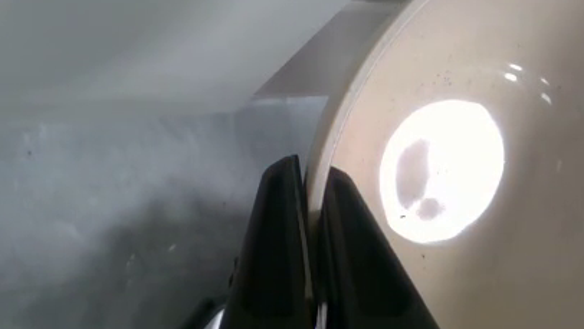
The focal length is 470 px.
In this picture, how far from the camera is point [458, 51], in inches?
5.8in
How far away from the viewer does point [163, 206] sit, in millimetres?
715mm
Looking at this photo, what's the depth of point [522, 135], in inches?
6.7in
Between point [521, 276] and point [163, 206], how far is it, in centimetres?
61.3cm
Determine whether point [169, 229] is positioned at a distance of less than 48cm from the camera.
no
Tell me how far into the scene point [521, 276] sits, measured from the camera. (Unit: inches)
6.8in
